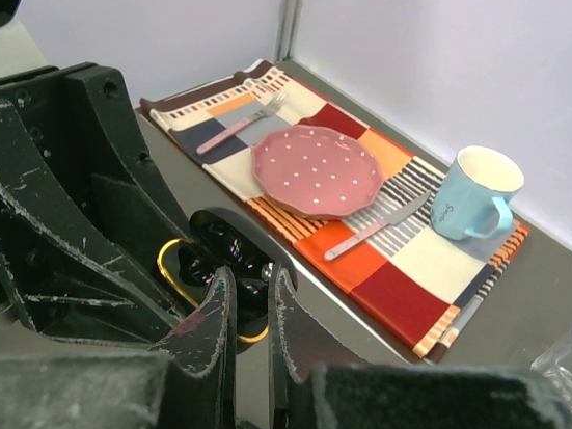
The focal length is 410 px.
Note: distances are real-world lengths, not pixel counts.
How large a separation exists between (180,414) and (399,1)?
2.518ft

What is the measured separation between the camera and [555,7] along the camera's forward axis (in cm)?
53.5

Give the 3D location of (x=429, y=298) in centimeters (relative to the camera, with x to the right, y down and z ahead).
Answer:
(17.2, 10.2, 49.4)

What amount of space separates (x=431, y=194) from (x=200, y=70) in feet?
1.552

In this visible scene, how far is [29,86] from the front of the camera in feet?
0.483

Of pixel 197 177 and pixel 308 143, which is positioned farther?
pixel 308 143

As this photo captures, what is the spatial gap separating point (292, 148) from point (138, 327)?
50.7cm

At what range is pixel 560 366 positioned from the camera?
40.5 cm

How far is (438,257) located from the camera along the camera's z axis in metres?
0.547

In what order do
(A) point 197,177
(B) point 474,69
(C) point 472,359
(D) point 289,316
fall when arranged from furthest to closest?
(B) point 474,69
(A) point 197,177
(C) point 472,359
(D) point 289,316

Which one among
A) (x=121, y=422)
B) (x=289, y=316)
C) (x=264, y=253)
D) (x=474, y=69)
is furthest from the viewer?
(x=474, y=69)

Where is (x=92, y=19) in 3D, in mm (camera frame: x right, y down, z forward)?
(-278, -281, 575)

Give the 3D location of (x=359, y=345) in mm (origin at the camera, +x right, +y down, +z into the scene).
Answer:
(81, 144, 447)

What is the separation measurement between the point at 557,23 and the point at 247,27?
503 millimetres

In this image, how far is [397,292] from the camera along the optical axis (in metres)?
0.496

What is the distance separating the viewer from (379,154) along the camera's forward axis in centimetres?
67.2

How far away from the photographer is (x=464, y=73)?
64.9 cm

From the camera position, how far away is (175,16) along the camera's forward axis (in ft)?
2.181

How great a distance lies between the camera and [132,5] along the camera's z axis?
60.4cm

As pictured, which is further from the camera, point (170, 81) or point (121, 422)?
point (170, 81)

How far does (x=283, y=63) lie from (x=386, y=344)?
628mm

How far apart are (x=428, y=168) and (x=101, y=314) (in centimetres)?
59.5
